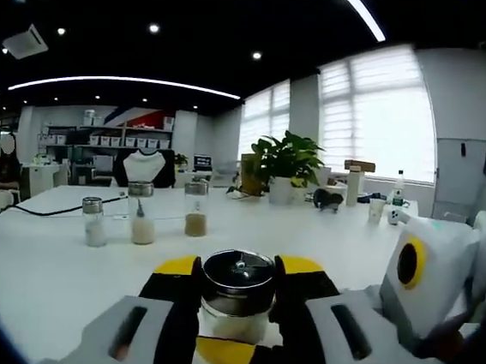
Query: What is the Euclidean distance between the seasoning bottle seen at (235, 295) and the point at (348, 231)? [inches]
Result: 19.8 inches
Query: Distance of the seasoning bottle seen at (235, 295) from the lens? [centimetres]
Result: 8.2 centimetres
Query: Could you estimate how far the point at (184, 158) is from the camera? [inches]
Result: 123.4 inches
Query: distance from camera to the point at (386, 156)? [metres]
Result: 1.583 metres
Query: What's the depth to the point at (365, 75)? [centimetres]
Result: 166.9 centimetres
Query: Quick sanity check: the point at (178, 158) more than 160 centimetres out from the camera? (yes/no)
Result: yes
